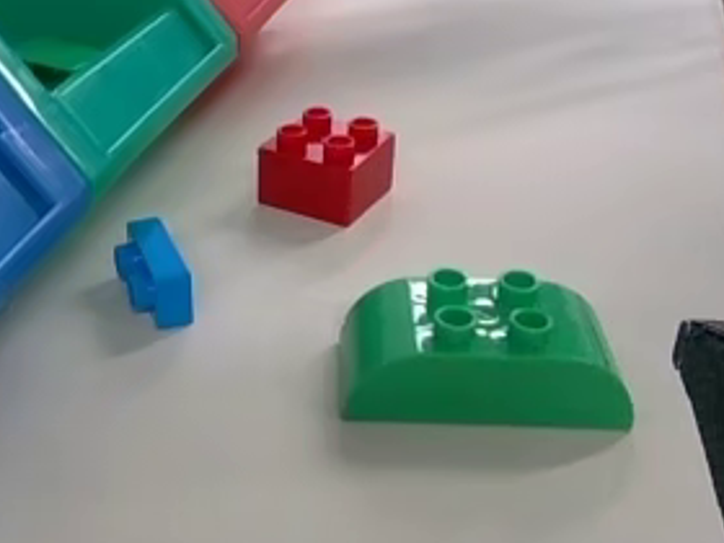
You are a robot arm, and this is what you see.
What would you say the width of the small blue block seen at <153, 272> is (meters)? 0.017
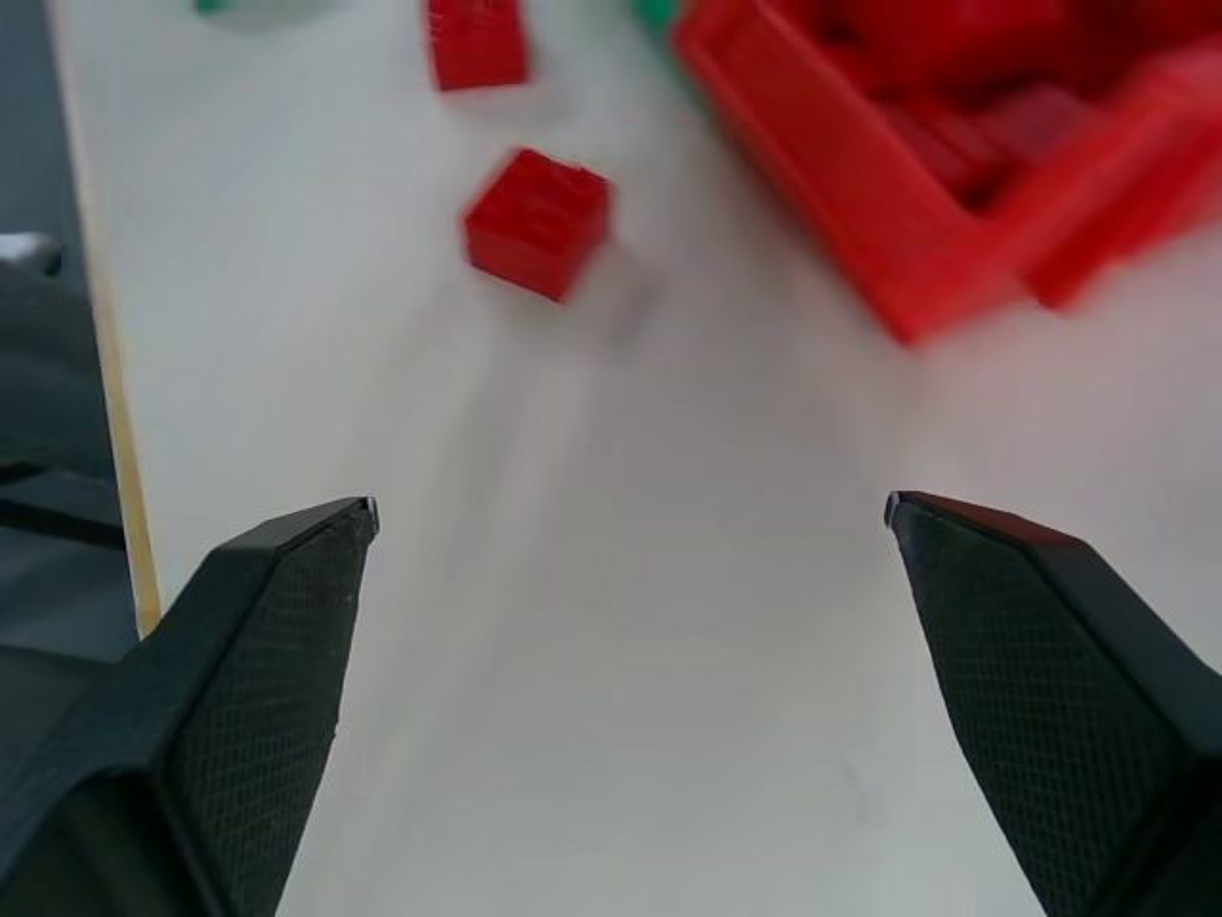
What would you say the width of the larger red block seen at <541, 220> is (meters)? 0.034
